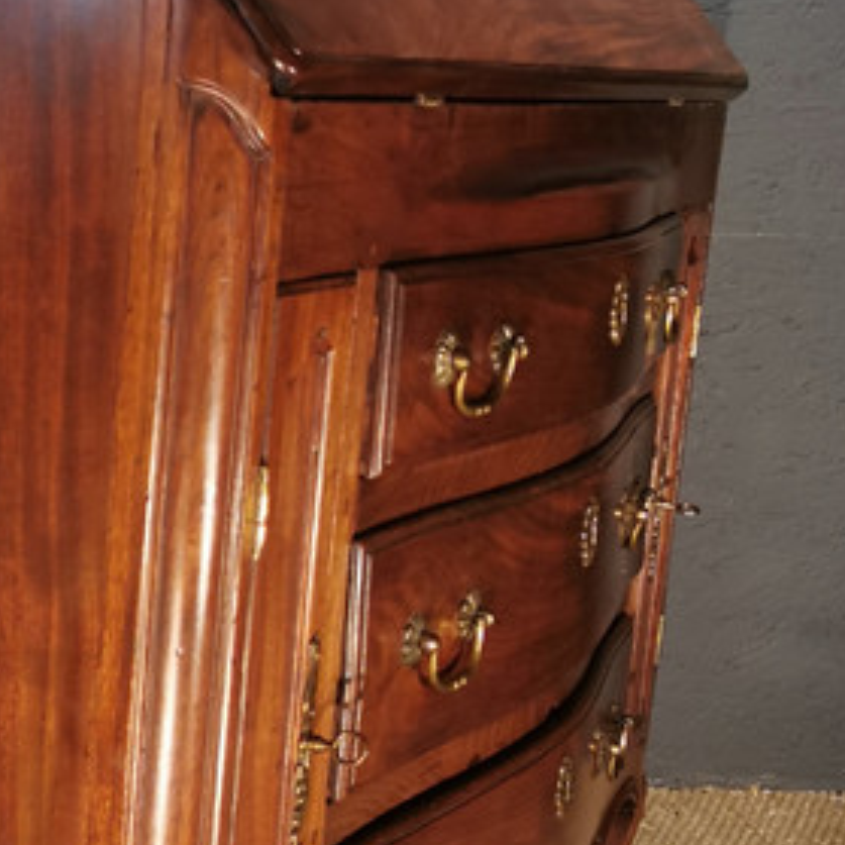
Camera-to-middle drawer at <483, 616> range?
1. 3.4m
2. 1.8m
=> 2
